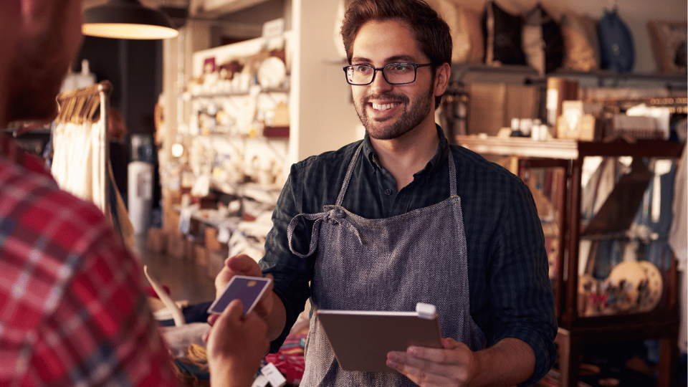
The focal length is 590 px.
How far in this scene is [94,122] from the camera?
314cm

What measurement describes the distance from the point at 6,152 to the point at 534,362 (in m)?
1.31

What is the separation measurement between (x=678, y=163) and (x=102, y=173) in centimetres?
344

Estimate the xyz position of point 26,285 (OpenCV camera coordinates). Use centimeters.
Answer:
(-26, 7, 48)

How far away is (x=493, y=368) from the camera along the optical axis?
4.62 feet

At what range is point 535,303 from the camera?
5.09ft

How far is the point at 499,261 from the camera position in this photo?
5.21 feet

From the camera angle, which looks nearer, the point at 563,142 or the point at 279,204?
the point at 279,204

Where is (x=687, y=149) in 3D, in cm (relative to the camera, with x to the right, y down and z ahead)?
(213, -27, 368)

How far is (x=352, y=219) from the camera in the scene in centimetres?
169

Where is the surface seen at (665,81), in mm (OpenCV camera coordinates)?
(3412, -1191, 6297)

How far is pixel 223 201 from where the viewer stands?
7773 millimetres

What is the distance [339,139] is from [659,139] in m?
2.55

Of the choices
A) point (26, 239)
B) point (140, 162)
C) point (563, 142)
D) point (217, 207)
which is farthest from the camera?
point (140, 162)

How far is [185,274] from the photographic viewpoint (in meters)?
6.86

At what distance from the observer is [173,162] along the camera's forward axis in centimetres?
813

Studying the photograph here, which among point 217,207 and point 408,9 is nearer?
point 408,9

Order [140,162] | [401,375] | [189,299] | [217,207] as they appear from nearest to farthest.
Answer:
1. [401,375]
2. [189,299]
3. [217,207]
4. [140,162]

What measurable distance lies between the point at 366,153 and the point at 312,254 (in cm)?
34

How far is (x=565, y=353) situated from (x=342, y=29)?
2589 mm

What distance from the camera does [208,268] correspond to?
22.9ft

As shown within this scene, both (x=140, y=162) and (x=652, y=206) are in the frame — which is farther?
(x=140, y=162)

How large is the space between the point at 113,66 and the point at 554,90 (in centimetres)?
812
